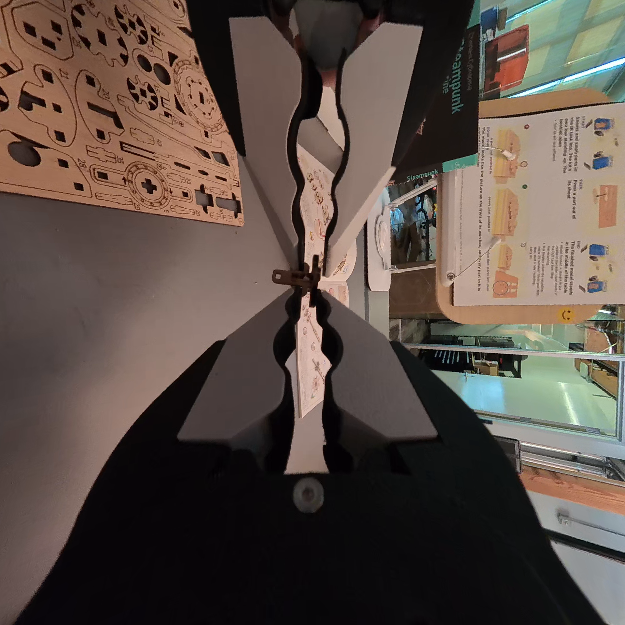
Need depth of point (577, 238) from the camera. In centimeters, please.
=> Around 38.6 cm.
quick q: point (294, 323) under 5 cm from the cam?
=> no
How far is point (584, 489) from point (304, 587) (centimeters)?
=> I'd say 328.0 cm.
